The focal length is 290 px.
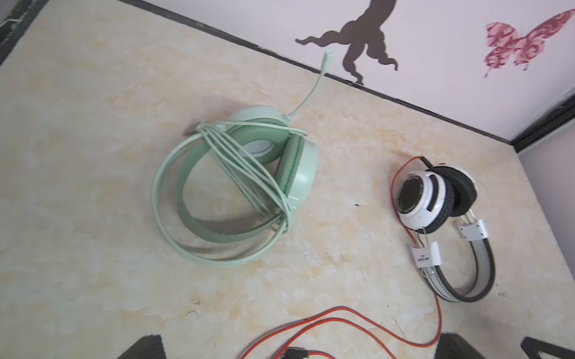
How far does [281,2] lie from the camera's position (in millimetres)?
578

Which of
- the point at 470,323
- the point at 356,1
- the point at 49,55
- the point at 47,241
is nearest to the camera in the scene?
the point at 47,241

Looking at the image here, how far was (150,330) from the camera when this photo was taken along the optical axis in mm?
320

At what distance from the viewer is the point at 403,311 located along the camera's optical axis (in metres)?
0.444

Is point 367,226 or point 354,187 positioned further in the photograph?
point 354,187

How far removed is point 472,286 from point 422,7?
0.512 metres

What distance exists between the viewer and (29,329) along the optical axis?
0.939ft

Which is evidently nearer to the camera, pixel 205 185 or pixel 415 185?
pixel 205 185

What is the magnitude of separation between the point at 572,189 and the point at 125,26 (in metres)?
1.064

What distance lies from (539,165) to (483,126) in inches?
7.23

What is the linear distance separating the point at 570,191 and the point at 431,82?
45.3cm

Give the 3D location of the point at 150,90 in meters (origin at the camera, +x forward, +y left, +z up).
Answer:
(0.465, 0.210, 0.129)

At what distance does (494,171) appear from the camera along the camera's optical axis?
727 mm

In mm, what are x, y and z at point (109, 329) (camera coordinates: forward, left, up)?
(307, 183, -146)

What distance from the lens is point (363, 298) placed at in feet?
1.407

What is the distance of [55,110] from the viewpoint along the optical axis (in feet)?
1.299

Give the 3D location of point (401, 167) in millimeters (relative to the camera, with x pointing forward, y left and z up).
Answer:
(559, -221, 22)

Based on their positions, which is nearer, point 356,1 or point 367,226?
point 367,226

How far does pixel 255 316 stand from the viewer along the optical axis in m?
0.364

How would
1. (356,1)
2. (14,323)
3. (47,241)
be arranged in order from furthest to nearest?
1. (356,1)
2. (47,241)
3. (14,323)

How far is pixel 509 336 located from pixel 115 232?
63.8 cm

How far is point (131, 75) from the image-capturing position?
18.31 inches

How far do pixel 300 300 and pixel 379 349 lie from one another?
0.129 metres
